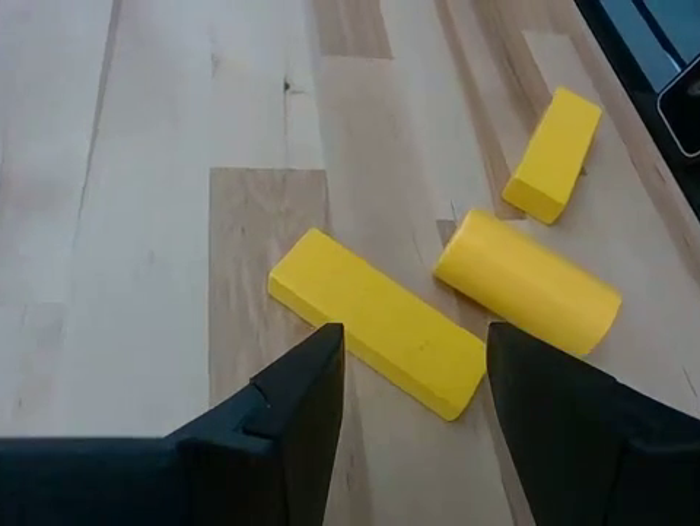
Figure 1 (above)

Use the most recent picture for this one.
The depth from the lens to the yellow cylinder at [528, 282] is 6 inches.
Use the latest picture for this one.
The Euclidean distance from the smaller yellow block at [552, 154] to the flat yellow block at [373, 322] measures 5 inches.
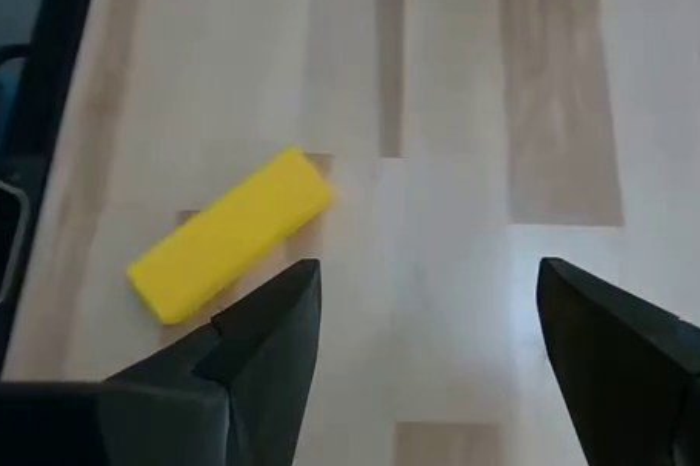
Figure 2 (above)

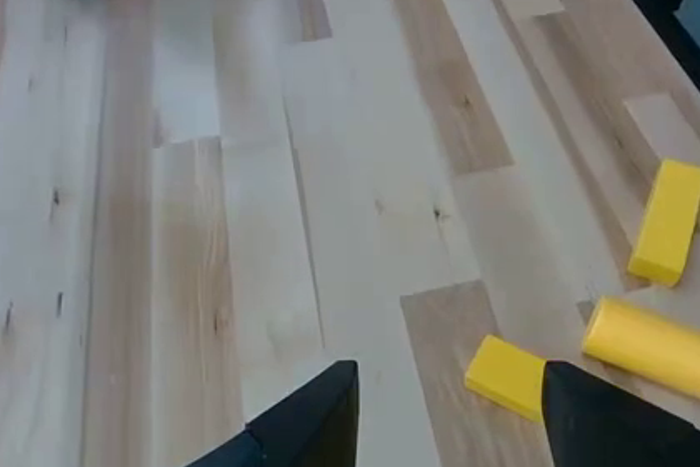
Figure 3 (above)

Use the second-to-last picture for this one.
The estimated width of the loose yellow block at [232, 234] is 1 inch.
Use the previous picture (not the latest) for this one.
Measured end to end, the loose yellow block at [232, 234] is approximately 3 inches.
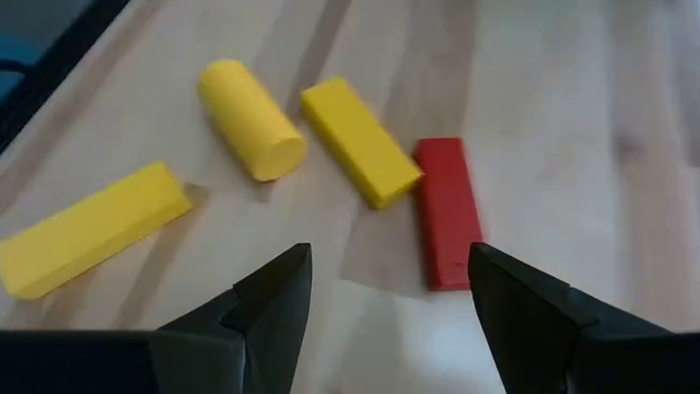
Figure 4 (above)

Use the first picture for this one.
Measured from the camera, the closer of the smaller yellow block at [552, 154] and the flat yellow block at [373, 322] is the flat yellow block.
